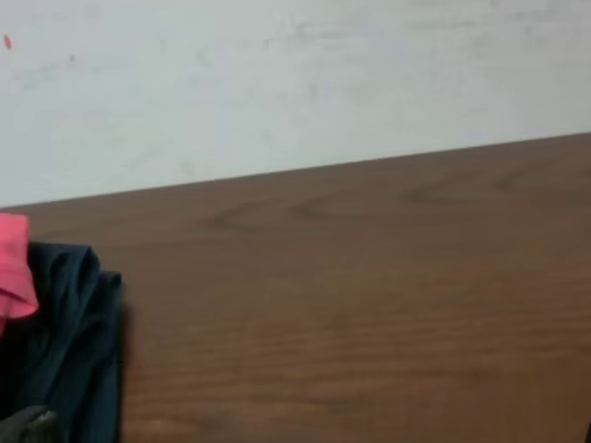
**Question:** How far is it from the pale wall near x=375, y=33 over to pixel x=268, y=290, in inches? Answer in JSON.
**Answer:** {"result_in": 11.6}

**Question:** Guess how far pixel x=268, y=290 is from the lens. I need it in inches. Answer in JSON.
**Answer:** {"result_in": 16.8}

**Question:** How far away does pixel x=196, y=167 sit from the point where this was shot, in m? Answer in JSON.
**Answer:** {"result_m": 0.609}

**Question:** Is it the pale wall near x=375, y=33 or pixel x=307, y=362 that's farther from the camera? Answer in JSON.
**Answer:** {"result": "pale wall near x=375, y=33"}

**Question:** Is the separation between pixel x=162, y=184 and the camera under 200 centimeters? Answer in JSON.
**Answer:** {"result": true}

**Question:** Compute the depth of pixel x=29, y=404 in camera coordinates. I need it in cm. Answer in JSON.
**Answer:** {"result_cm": 28.7}

